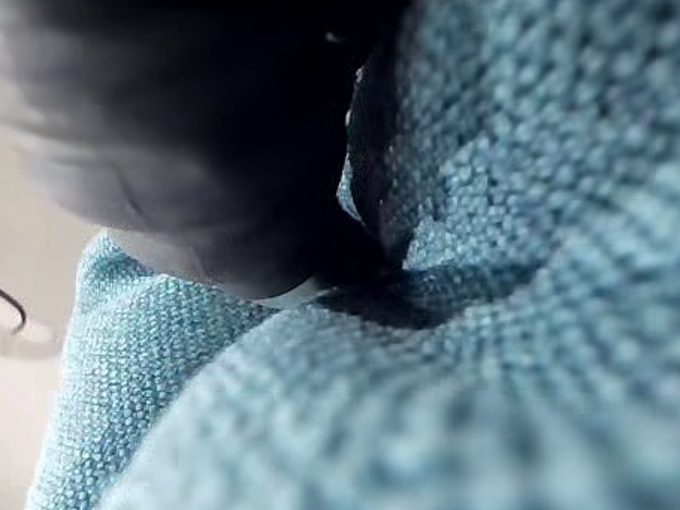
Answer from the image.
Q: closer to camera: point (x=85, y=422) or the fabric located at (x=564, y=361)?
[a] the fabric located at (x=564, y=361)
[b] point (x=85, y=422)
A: a
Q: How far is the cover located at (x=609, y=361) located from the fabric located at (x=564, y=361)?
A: 0.4cm
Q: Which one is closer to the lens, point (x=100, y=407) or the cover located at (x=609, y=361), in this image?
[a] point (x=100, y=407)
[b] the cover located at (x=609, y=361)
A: b
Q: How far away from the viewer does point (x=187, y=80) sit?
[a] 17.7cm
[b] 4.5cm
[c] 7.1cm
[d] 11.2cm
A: b
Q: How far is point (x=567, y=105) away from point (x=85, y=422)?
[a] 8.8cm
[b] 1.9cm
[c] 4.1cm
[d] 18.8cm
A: a
